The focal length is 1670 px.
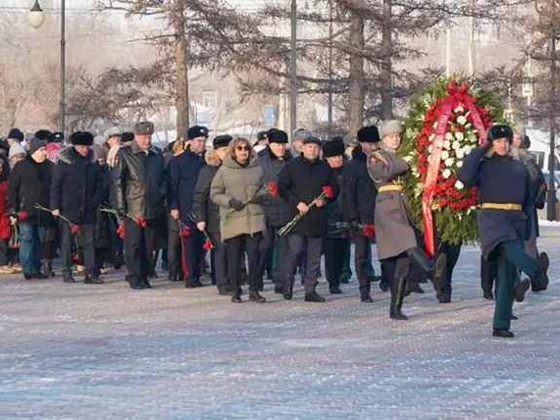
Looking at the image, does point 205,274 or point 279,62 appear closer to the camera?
point 205,274

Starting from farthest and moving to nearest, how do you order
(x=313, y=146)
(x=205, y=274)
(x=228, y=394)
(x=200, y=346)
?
(x=205, y=274)
(x=313, y=146)
(x=200, y=346)
(x=228, y=394)

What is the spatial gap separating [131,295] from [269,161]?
2.18 meters

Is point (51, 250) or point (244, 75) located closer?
point (51, 250)

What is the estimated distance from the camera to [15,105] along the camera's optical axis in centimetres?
7326

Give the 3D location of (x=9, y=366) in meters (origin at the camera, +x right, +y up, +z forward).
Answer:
(-1.96, -1.13, 12.08)

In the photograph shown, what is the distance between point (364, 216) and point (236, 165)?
1.46 metres

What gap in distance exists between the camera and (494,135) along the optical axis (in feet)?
46.6

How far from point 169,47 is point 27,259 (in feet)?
58.4

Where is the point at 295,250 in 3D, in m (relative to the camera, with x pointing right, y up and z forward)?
(0.16, -0.42, 17.33)

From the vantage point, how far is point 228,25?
122 feet

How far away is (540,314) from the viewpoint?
52.8ft

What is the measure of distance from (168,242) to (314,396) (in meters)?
9.62

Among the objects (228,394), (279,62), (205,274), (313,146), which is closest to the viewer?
(228,394)

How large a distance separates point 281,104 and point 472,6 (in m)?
33.8

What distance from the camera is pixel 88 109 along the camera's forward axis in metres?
39.5

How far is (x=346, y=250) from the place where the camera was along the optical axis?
18821mm

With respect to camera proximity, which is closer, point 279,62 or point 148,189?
point 148,189

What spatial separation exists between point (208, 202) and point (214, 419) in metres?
8.73

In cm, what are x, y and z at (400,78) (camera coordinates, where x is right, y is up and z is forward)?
(293, 318, 4053)

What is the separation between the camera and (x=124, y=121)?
1589 inches

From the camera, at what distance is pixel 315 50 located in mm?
40087

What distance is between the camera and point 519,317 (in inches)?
620
